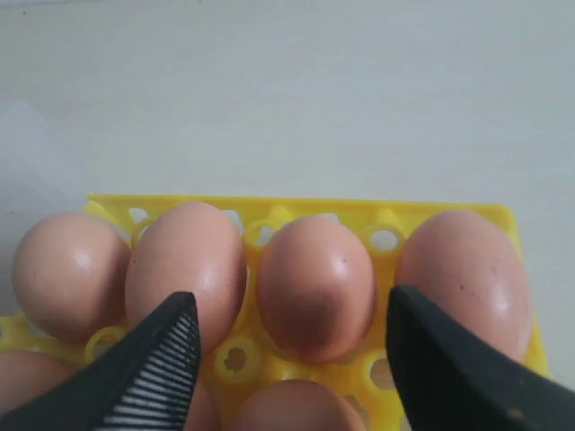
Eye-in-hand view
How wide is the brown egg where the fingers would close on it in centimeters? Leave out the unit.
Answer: 3.9
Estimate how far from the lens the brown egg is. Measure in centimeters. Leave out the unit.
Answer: 13.3
